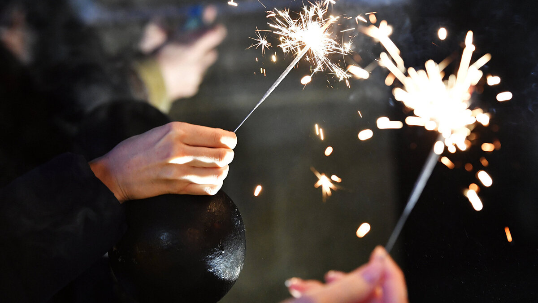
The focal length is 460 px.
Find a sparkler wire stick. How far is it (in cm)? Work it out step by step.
Location: (414, 195)
Endpoints: (387, 251), (441, 136)
Apparent size = √((441 - 387)² + (251 - 136)²) = 127 px
Actual size ≈ 8.5 cm
Depth = focal length · actual size / apparent size = 460 · 8.5 / 127 = 30.8 cm
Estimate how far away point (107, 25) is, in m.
0.300
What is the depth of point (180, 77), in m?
0.315
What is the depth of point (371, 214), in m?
0.331
